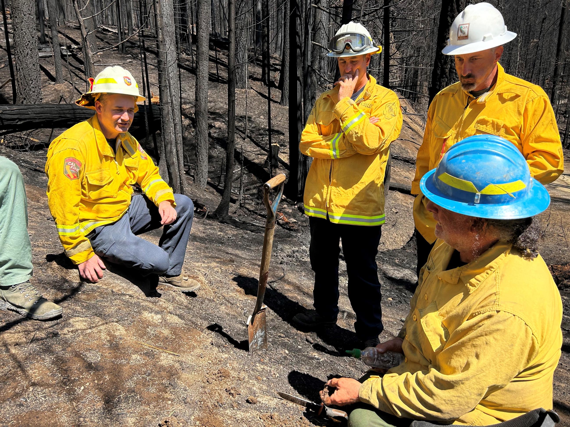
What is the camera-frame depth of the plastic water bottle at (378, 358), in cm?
227.3
